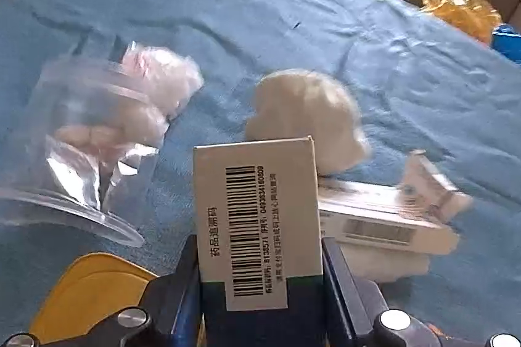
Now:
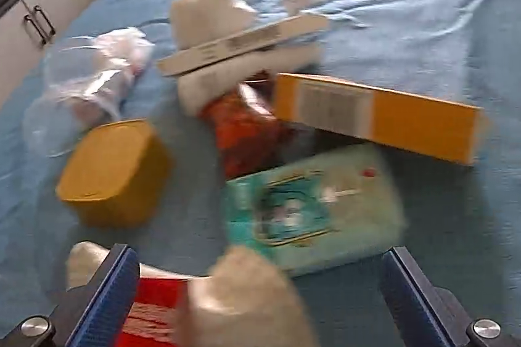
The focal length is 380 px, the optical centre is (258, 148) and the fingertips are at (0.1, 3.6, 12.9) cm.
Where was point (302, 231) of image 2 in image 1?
out of view
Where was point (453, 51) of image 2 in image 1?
out of view
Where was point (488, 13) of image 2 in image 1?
out of view
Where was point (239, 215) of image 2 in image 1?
out of view
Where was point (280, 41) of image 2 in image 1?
[410, 251]
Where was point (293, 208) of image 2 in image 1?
out of view
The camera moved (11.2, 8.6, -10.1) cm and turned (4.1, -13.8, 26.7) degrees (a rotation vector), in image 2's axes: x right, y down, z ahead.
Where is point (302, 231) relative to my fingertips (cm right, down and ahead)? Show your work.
Match in image 1: out of view, so can't triangulate
Estimated depth ≈ 16.4 cm
Right of the camera = (x - centre x) * depth / focal length = (302 - 258) * 16.4 / 380 = 1.9 cm
Down from the camera = (y - centre y) * depth / focal length = (231 - 148) * 16.4 / 380 = 3.6 cm
Offset = (right, down, depth) - fingertips = (1.9, 3.6, 16.4) - (0.1, 3.6, 12.9) = (1.8, 0.0, 3.5) cm
If I closed now, would that point be between the fingertips? no
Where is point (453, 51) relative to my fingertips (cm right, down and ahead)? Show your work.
Match in image 1: out of view, so can't triangulate
Estimated depth ≈ 23.4 cm
Right of the camera ≈ 13.6 cm
Down from the camera ≈ -6.8 cm
Offset = (right, down, depth) - fingertips = (13.6, -6.8, 23.4) - (0.1, 3.6, 12.9) = (13.5, -10.4, 10.5) cm
If I closed now, would that point be between the fingertips? no
